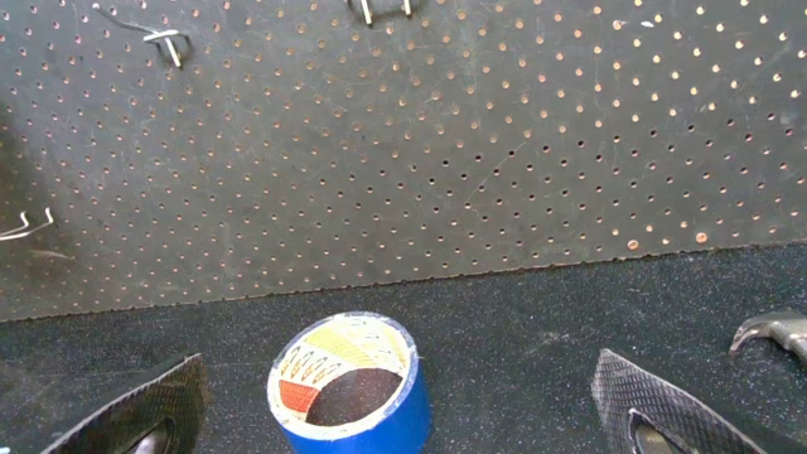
So that the arms' paths don't cross, which object should the left-hand arm in the image handle, the hammer at 779,325 or the blue tape roll at 391,433? the blue tape roll
If the items were listed from top to bottom as they appear in the image, would the blue tape roll at 391,433 come after the hammer at 779,325? yes
Imagine looking back at the camera from the far side of the scene. Would the hammer at 779,325 be on your left or right compared to the blue tape roll at 391,433? left
A scanner reads this picture one horizontal line at a time, beginning with the top line. Which of the hammer at 779,325 or the blue tape roll at 391,433 does it reach first? the hammer
